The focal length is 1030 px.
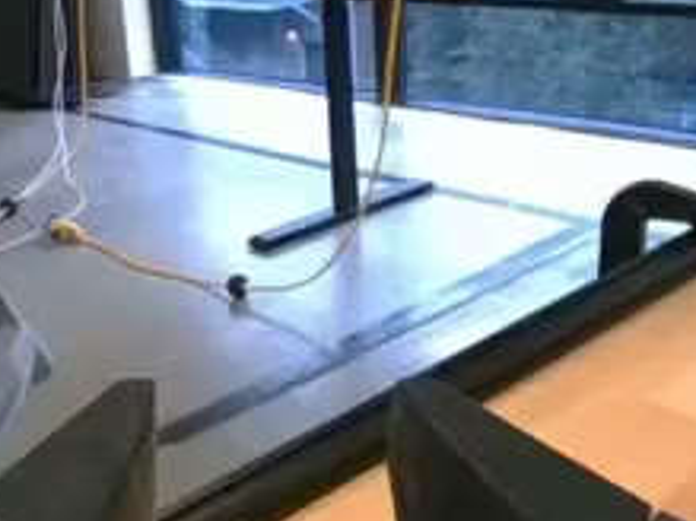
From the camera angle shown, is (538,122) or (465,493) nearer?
(465,493)

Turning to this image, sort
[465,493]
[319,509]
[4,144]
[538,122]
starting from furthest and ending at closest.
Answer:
[4,144], [538,122], [319,509], [465,493]

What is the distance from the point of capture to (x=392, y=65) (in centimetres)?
353.8

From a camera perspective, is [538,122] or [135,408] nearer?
[135,408]

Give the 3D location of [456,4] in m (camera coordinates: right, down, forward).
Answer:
(0.227, -0.566, 2.336)

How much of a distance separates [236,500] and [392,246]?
8.462 ft

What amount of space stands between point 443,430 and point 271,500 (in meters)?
0.347

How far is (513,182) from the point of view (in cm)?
343.8

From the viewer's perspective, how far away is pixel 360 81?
3770mm

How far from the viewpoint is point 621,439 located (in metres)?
0.482

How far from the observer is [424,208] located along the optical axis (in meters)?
3.271

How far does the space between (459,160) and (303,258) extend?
0.973m

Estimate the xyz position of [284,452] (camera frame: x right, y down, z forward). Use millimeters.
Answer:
(-29, 84, 450)

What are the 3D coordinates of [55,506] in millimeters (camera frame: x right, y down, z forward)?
(-22, 18, 73)

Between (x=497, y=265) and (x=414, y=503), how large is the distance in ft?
9.047

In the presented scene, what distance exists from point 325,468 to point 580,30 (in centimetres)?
336.4

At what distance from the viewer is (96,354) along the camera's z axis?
2383 millimetres

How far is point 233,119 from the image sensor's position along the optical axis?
4.410 m

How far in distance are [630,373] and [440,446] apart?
473 millimetres

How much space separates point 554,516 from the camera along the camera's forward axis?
7.7cm

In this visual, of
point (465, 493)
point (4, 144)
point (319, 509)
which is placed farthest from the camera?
point (4, 144)

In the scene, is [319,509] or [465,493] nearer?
[465,493]

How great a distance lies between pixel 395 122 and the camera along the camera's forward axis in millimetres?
4198
